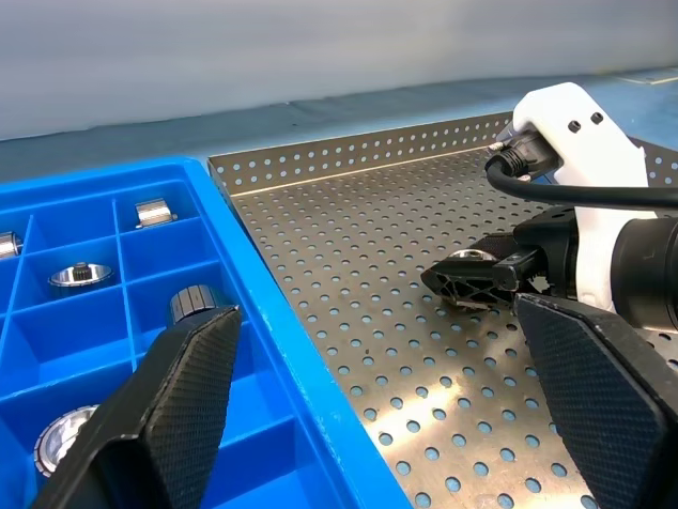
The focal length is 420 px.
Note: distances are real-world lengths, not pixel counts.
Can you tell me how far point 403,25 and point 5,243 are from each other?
593 millimetres

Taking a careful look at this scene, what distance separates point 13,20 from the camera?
446mm

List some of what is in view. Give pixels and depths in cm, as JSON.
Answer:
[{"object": "blue tray", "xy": [274, 351], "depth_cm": 16.7}]

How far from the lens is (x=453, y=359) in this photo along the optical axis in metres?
0.233

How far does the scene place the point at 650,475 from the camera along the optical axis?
0.201 feet

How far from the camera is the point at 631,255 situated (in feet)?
0.572

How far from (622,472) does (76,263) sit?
10.93 inches

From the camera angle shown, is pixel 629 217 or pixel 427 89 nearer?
pixel 629 217

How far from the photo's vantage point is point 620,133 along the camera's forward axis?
0.185 metres

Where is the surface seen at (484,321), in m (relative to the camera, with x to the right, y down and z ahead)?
(0.089, 0.041, 0.259)

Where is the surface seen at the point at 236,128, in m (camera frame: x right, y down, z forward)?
(-0.132, -0.163, 0.551)

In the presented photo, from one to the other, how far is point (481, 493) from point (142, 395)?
16.0 centimetres

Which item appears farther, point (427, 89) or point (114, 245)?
point (427, 89)

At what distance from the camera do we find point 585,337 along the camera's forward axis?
3.01 inches

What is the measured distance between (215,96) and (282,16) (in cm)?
14.0

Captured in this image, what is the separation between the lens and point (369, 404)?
0.680ft

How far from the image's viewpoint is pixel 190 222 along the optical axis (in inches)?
11.28

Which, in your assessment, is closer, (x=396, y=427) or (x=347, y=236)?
(x=396, y=427)
